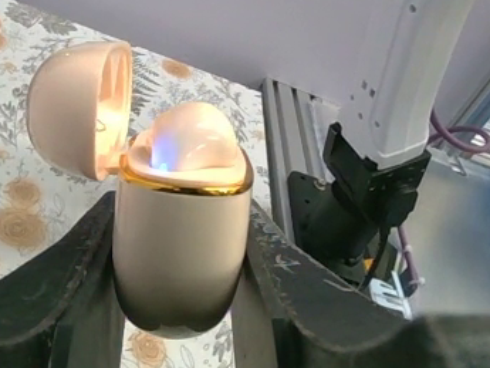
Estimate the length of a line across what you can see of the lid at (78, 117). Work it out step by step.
Real size: about 2.1 cm
Edges: (78, 44), (78, 174)
Size in pixels = 174 - 44 = 130 px
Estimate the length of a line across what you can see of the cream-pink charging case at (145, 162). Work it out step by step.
Real size: about 4.9 cm
Edges: (82, 45), (226, 309)
Size in pixels = sqrt((226 - 82)^2 + (309 - 45)^2) = 301 px
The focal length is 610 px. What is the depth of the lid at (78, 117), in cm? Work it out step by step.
Distance = focal length * real size / size in pixels = 610 * 2.1 / 130 = 9.9 cm
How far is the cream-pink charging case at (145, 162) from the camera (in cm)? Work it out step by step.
Distance = focal length * real size / size in pixels = 610 * 4.9 / 301 = 9.9 cm
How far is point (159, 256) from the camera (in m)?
0.093
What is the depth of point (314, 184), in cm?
68.5
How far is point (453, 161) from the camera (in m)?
0.892
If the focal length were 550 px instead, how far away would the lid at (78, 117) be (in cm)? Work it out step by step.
Distance = focal length * real size / size in pixels = 550 * 2.1 / 130 = 8.9 cm
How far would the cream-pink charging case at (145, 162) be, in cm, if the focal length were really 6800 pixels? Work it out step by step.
Distance = focal length * real size / size in pixels = 6800 * 4.9 / 301 = 110.7 cm
